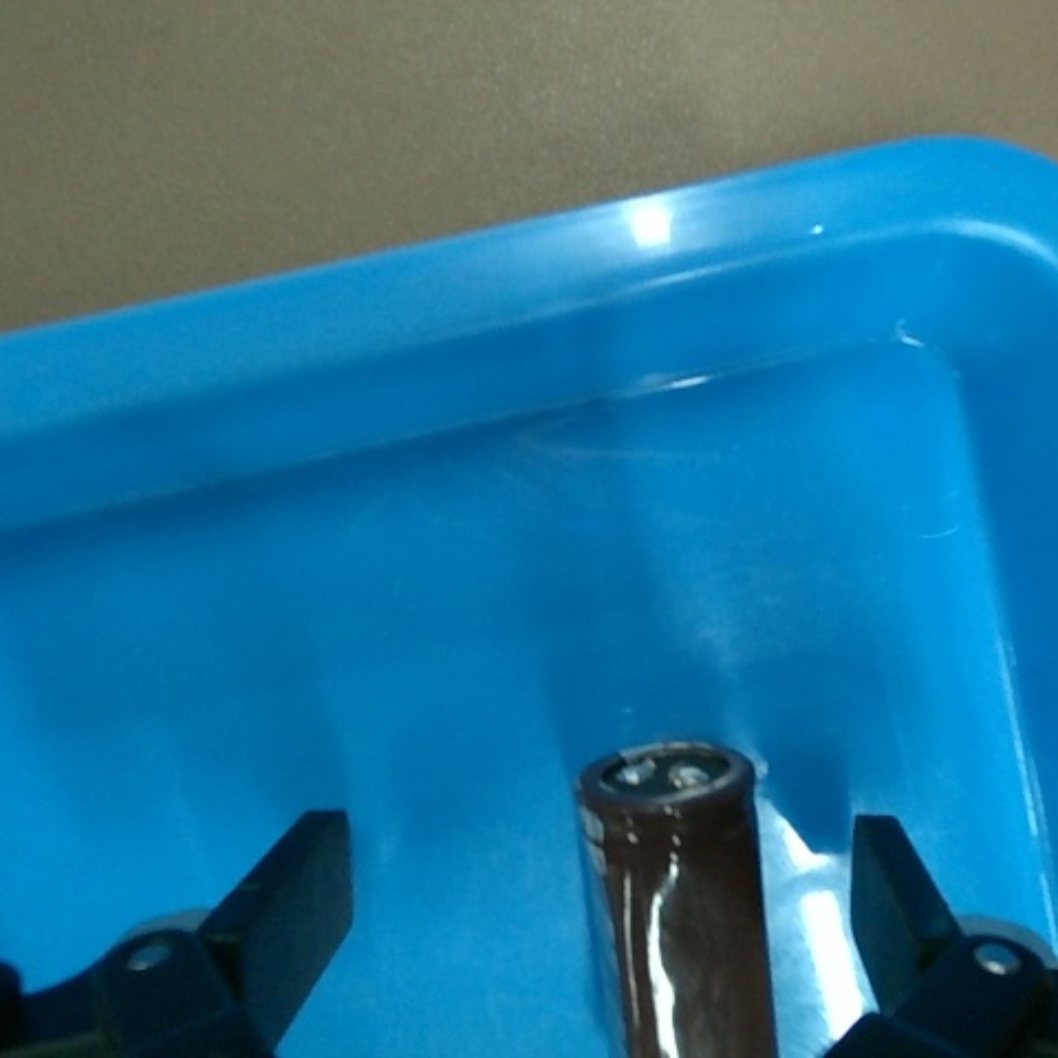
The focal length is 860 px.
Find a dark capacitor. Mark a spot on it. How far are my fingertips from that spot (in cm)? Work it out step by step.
Where the fingertips would meet: pixel (601, 861), depth ≈ 16.4 cm
Dark capacitor: pixel (682, 904), depth ≈ 13.2 cm
Forward = object depth − fingertip depth = 13.2 − 16.4 = -3.2 cm
Right of the fingertips ≈ 1.5 cm
Down from the fingertips ≈ -0.5 cm
Straight-line distance = √(forward² + right² + down²) = √((-3.2)² + 1.5² + (-0.5)²) = 3.6 cm
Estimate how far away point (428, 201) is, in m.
0.150
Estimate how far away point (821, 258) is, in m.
0.125
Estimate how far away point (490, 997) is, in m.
0.157
